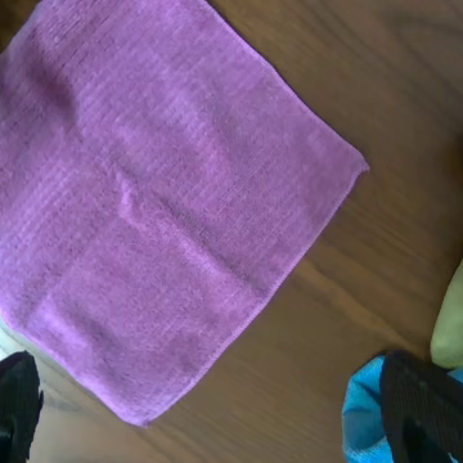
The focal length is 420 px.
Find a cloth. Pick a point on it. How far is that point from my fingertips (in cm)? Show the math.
Where the fingertips would meet: pixel (202, 383), depth ≈ 9.5 cm
Cloth: pixel (134, 210), depth ≈ 33.9 cm
Forward = object depth - fingertip depth = 33.9 - 9.5 = 24.4 cm
Right of the fingertips ≈ -5.6 cm
Down from the fingertips ≈ -5.1 cm
Distance = sqrt(forward^2 + right^2 + down^2) = sqrt(24.4^2 + (-5.6)^2 + (-5.1)^2) = 25.5 cm
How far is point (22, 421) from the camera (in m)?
0.089
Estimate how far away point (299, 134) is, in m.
0.356
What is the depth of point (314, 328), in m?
0.355
